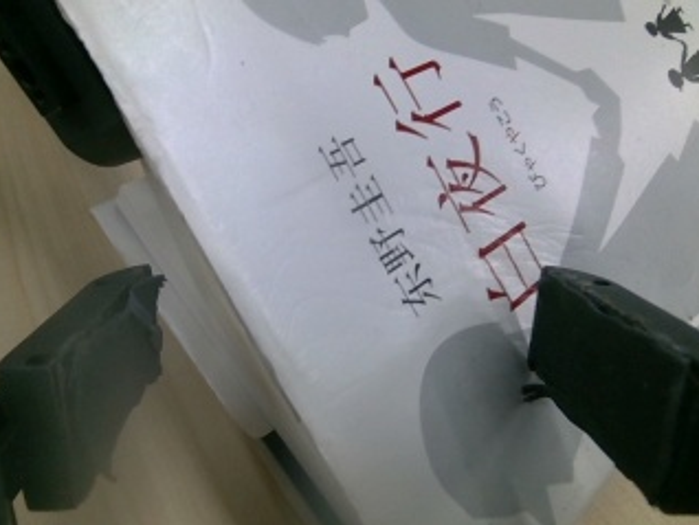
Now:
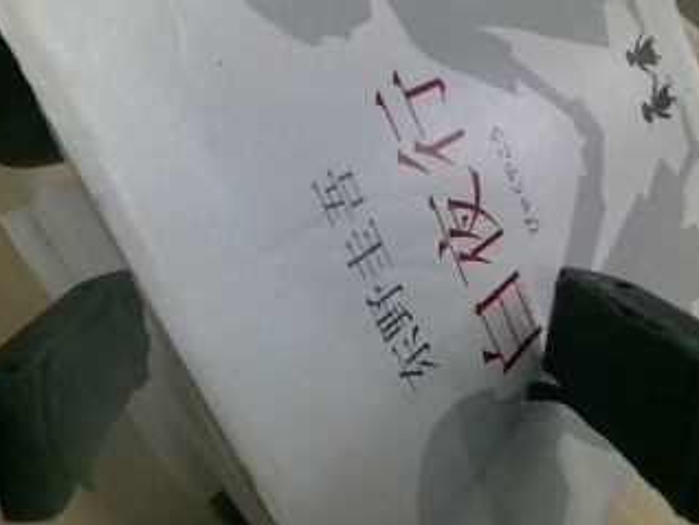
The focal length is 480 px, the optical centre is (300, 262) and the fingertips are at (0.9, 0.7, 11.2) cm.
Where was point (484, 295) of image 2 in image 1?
[487, 241]
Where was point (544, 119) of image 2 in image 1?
[547, 89]
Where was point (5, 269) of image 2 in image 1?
[96, 249]
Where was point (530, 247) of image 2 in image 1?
[537, 200]
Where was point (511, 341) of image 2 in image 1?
[517, 283]
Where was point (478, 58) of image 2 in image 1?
[473, 41]
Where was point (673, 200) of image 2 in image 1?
out of view
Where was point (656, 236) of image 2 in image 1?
[692, 195]
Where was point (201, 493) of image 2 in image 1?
[255, 429]
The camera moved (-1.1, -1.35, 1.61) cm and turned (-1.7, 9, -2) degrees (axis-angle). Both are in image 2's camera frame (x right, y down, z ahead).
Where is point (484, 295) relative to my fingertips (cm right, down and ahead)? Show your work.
Same point in image 1: (487, 241)
Lens distortion: small
With the camera's turn undone = (487, 241) rotated by (1.7, -9, 2) degrees = (406, 233)
Disparity in x = 406 - 484 = -78 px
Pixels from centre = 406 - 300 = 106 px
Depth = (focal length × move right - pixels from centre × move ahead) / disparity = (480 × (-1.1) - 106 × 1.61) / (-78) = (-528 - 170.66) / (-78) = -698.66 / (-78) = 9.0 cm
Right of the camera = (x - centre x) × depth / focal length = (484 - 300) × 9.0 / 480 = 3.5 cm
Down from the camera = (y - centre y) × depth / focal length = (295 - 262) × 9.0 / 480 = 0.6 cm
From the fingertips = (right, down, depth) - fingertips = (3.5, 0.6, 9.0) - (0.9, 0.7, 11.2) = (2.6, -0.1, -2.2) cm
Between the fingers? maybe
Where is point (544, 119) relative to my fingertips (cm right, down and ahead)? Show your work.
Same point in image 1: (547, 89)
Lens distortion: small
With the camera's turn undone = (547, 89) rotated by (1.7, -9, 2) degrees = (466, 92)
Disparity in x = 466 - 544 = -78 px
Pixels from centre = 466 - 300 = 166 px
Depth = (focal length × move right - pixels from centre × move ahead) / disparity = (480 × (-1.1) - 166 × 1.61) / (-78) = (-528 - 267.26) / (-78) = -795.26 / (-78) = 10.2 cm
Right of the camera = (x - centre x) × depth / focal length = (544 - 300) × 10.2 / 480 = 5.2 cm
Down from the camera = (y - centre y) × depth / focal length = (119 - 262) × 10.2 / 480 = -3.0 cm
From the fingertips = (right, down, depth) - fingertips = (5.2, -3.0, 10.2) - (0.9, 0.7, 11.2) = (4.3, -3.7, -1.0) cm
Between the fingers? no
